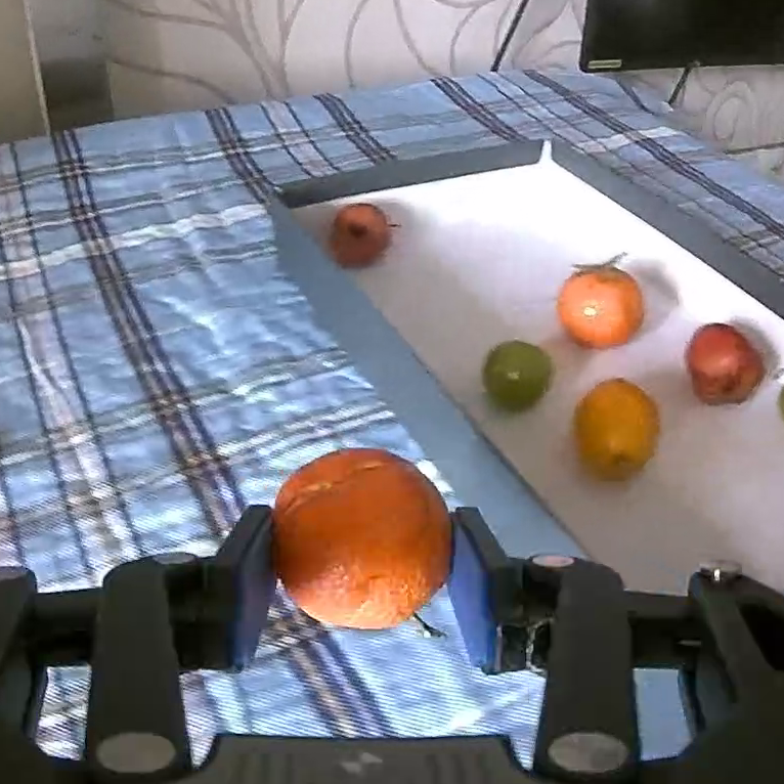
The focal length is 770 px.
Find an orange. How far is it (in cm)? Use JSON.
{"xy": [362, 537], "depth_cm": 13.8}
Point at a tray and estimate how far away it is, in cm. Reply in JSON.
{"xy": [365, 330], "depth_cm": 30.3}
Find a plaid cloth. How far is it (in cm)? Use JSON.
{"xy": [7, 338], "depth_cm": 34.3}
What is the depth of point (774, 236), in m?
0.436
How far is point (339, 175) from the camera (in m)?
0.387
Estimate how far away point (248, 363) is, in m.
0.331
